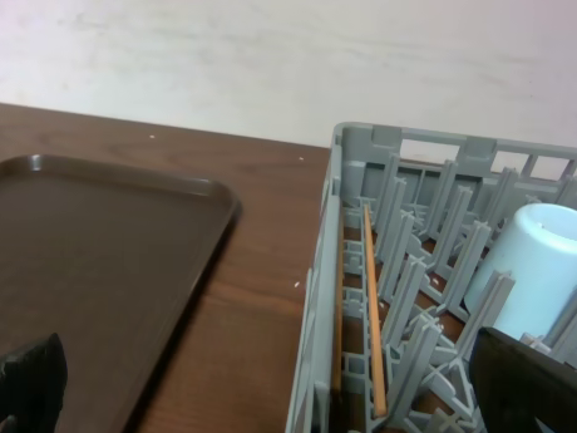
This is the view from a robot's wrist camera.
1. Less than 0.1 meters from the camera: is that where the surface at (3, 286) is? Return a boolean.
false
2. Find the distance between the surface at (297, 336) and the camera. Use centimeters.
32
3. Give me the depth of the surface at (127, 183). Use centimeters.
48
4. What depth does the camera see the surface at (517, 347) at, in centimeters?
8
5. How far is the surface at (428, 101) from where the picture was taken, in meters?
0.56
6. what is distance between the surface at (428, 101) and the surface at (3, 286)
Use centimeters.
54
